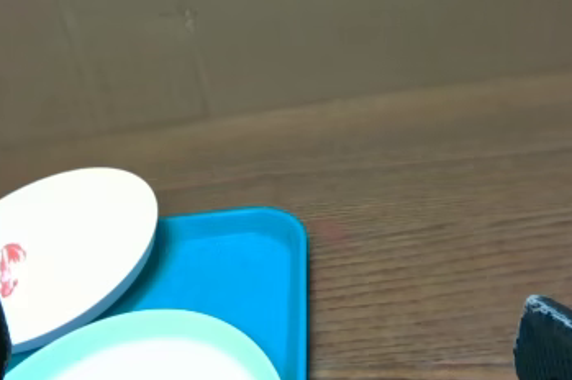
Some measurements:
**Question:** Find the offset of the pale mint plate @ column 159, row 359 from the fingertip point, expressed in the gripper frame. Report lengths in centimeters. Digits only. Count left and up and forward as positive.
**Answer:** (6.1, -18.7, 16.0)

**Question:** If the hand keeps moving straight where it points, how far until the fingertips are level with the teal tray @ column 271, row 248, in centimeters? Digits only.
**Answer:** 25.4

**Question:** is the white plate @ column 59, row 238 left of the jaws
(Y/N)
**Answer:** Y

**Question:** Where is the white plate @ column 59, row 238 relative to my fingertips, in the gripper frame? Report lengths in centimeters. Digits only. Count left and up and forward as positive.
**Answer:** (17.1, -19.9, 29.7)

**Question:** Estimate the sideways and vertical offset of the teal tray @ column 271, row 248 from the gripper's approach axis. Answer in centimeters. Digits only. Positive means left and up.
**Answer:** (-0.7, -17.6)

